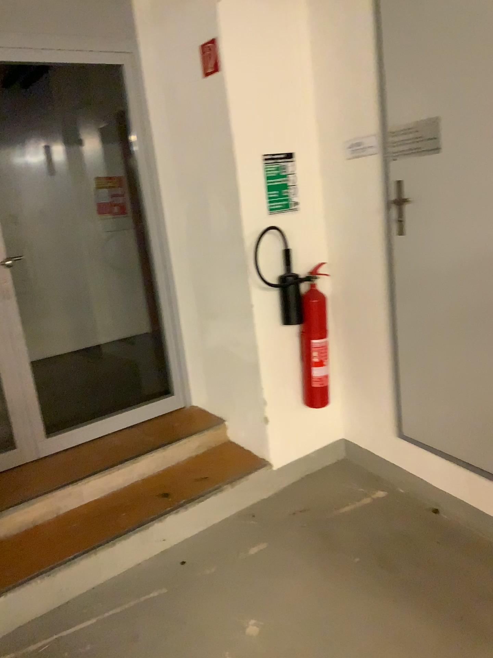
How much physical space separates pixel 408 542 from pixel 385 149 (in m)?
1.68

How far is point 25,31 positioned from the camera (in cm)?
262

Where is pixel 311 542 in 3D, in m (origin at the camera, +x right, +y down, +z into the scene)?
(0.29, 0.97, 2.40)

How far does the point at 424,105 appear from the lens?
210cm

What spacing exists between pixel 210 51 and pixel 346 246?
111 centimetres

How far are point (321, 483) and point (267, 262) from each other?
3.89ft

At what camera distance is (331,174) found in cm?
272

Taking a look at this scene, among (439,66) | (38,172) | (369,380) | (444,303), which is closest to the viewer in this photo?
(439,66)

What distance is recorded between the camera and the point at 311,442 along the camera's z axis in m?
3.00

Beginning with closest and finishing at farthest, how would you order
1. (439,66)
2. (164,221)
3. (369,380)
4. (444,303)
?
(439,66), (444,303), (369,380), (164,221)

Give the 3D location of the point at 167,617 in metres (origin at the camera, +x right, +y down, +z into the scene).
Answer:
(-0.30, 1.12, 2.08)

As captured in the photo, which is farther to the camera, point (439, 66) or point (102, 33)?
point (102, 33)

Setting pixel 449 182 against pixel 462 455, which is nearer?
pixel 449 182

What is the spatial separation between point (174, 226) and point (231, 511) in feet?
5.16

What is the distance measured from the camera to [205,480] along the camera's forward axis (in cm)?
272

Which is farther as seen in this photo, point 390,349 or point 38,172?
point 38,172

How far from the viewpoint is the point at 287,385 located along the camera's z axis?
112 inches

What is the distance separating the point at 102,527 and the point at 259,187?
1.71 meters

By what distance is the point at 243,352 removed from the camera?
2.80m

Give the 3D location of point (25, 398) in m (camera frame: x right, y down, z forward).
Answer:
(-1.14, 0.40, 2.84)

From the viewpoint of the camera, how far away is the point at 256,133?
8.43ft

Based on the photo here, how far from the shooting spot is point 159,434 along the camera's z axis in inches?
120

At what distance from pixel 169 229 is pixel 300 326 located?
1.00 m
